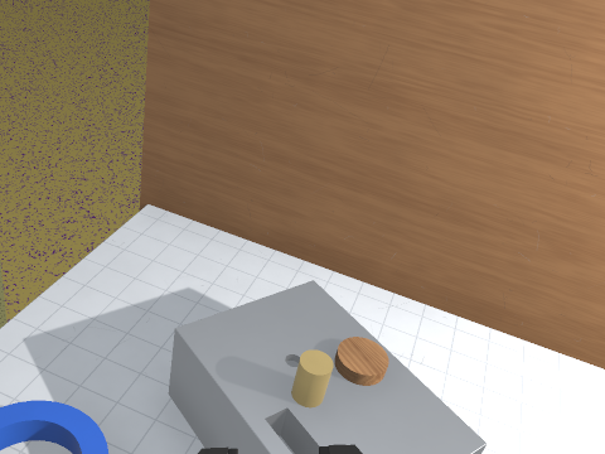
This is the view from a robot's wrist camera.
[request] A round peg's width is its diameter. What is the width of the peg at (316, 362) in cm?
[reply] around 2.4 centimeters
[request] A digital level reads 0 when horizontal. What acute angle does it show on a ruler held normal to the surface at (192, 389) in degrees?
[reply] around 0 deg
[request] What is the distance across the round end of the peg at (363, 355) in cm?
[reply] around 4.1 centimeters
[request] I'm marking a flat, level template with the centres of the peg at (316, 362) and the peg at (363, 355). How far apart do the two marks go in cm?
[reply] around 5.6 centimeters
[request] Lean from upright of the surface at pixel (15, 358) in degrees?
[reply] around 90 deg
